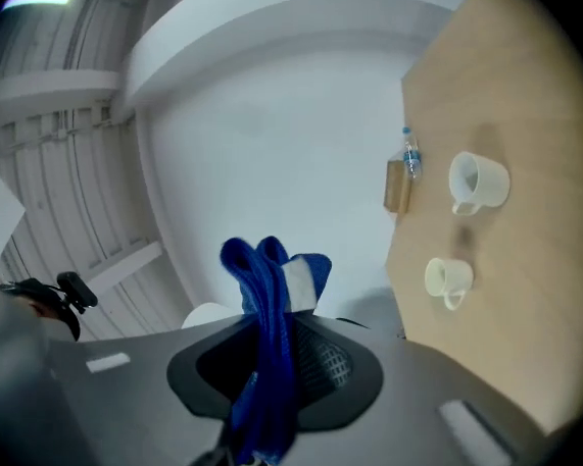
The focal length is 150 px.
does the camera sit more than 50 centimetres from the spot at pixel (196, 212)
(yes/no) yes
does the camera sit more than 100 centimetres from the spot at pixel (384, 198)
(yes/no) no
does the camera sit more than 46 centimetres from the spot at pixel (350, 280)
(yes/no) yes
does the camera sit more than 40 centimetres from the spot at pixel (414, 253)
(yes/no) yes
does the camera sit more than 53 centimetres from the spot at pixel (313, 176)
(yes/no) yes
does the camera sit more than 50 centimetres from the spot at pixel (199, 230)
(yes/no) yes
